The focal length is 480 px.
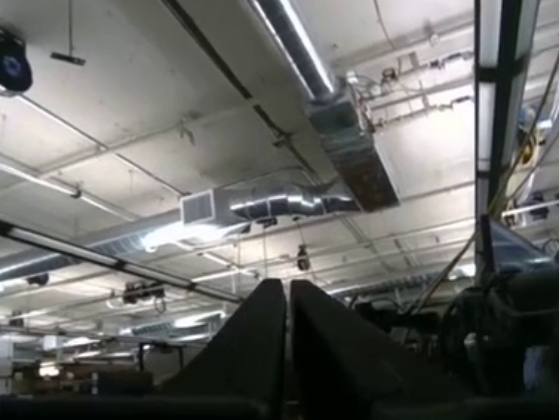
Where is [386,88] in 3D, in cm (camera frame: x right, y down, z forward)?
(63.7, -73.4, 295.8)

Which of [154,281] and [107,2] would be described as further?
[154,281]

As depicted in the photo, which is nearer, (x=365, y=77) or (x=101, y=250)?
(x=365, y=77)

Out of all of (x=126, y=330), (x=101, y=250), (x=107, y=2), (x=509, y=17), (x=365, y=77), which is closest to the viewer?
(x=509, y=17)

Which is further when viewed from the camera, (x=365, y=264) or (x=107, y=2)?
(x=365, y=264)

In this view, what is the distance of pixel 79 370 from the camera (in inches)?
191.97

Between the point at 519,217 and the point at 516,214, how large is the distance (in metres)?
0.07

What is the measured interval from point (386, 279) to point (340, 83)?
10.822ft

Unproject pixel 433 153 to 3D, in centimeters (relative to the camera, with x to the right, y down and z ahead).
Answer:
(113.8, -41.8, 366.7)

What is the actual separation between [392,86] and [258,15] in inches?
45.04

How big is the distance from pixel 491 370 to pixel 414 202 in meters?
4.24

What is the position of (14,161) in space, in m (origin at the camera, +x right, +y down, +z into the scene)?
(-1.923, -0.354, 3.321)

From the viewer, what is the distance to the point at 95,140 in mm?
3253

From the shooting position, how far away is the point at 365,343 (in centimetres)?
7.3

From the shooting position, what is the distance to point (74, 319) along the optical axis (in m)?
5.11

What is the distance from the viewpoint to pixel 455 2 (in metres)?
2.51

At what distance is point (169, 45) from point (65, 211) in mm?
2157

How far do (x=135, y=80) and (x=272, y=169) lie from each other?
4.741 feet

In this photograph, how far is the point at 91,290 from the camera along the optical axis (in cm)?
512.1

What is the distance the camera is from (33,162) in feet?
11.08

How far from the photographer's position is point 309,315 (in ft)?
0.28

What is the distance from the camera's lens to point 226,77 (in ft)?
9.45

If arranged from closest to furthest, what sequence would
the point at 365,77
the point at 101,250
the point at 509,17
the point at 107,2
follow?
the point at 509,17, the point at 107,2, the point at 365,77, the point at 101,250
